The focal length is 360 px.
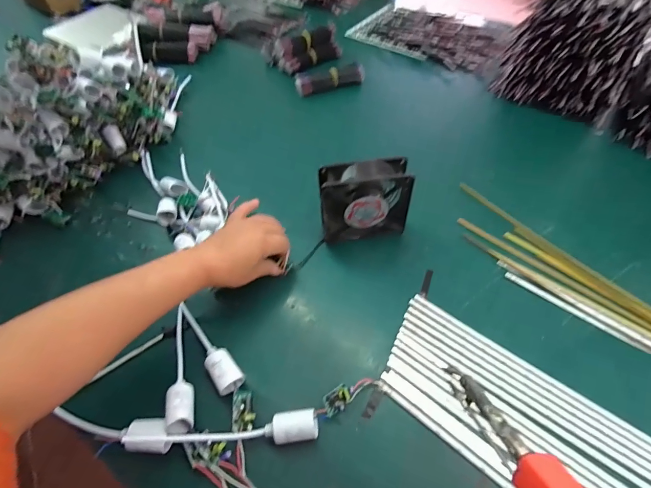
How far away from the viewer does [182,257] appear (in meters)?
0.401

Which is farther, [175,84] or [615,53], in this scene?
[175,84]

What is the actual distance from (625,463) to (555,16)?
711mm

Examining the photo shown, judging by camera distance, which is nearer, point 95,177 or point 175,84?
point 95,177

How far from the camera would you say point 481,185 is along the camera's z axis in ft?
2.403

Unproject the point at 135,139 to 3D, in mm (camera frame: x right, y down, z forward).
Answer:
(-372, -204, 707)

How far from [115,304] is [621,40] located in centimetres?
85.5

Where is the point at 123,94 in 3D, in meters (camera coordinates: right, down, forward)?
(-0.365, -0.269, 0.651)

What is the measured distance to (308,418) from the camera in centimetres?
37.2

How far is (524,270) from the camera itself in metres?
0.492

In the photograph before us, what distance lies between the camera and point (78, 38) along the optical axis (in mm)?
1098

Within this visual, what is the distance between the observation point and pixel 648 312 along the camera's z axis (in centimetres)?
43.7

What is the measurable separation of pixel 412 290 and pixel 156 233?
400 millimetres

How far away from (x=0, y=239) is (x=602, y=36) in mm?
1054

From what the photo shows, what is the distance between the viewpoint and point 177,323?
466mm

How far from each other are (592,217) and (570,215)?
0.032 metres

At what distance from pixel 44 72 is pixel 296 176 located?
1.465 feet

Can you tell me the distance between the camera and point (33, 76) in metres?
0.589

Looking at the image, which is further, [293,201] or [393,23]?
[393,23]

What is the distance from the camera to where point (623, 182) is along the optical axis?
2.094 ft

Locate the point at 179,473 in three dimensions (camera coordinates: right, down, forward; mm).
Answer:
(-149, 236, 369)

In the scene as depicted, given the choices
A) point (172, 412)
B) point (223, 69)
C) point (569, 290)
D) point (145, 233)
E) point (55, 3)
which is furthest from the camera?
point (55, 3)

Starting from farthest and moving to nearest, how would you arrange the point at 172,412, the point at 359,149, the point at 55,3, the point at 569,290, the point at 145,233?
1. the point at 55,3
2. the point at 359,149
3. the point at 145,233
4. the point at 569,290
5. the point at 172,412
